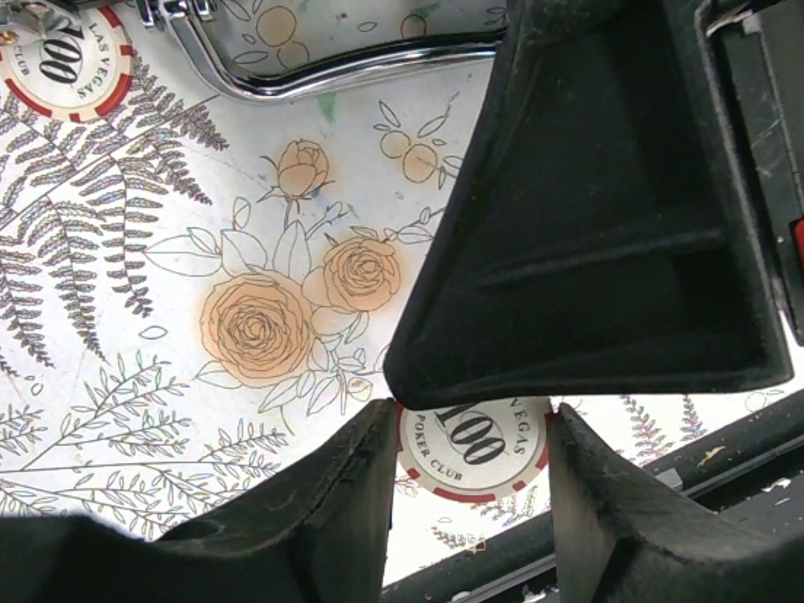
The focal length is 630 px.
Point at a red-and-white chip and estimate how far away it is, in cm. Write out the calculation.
Pixel: (66, 73)
Endpoints: (18, 96), (131, 48)
Apparent span = √((131 - 18)² + (96 - 48)²) = 123 px
True span ≈ 3.9 cm
Depth = focal length × true span / apparent span = 630 × 3.9 / 123 = 20.0 cm
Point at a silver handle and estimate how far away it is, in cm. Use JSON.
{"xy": [388, 60], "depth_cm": 19.6}
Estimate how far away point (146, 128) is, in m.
0.201
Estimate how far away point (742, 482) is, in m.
0.255
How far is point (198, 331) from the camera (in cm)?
21.8
